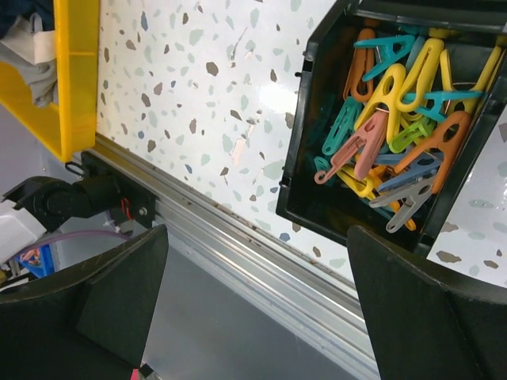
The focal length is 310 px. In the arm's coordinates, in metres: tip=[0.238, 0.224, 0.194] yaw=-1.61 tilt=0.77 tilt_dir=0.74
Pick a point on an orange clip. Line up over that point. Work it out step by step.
Orange clip: at (449, 146)
Spot straight below the gripper: (359, 164)
Error right in the picture ≈ 0.066 m
Error up in the picture ≈ 0.027 m
Picture right, in the arm's axes = (cos(yaw), sin(yaw)) = (cos(-1.61), sin(-1.61)) = (-0.039, -0.999)
Picture up, in the arm's axes = (-sin(yaw), cos(yaw)) = (0.999, -0.039)
Move = error right × picture right + error up × picture up = 0.066 × (-0.039, -0.999) + 0.027 × (0.999, -0.039) = (0.024, -0.067) m
New position = tip + move = (0.238, 0.224) + (0.024, -0.067) = (0.262, 0.157) m
Length of the move = √(0.024² + (-0.067)²) = 0.071 m
Lined up before the move (within 0.02 m)? 0.071 ≥ 0.02, so no
